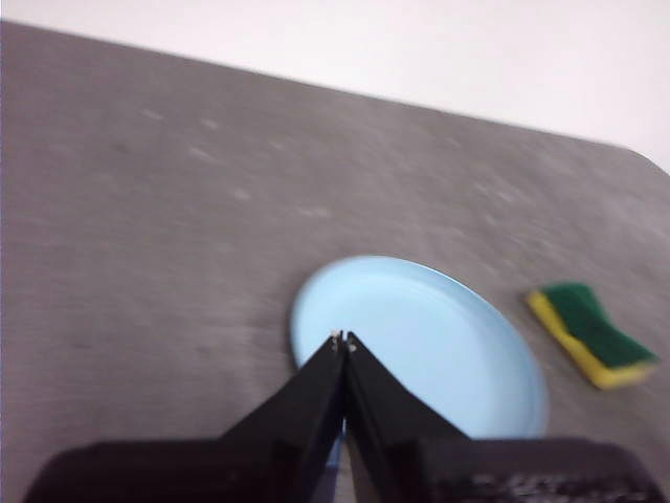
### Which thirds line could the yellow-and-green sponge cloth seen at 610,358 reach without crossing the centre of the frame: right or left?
Right

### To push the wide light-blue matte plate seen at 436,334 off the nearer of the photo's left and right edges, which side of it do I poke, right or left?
Left

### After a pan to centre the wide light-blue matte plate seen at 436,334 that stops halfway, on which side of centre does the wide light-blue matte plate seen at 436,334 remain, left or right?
Right

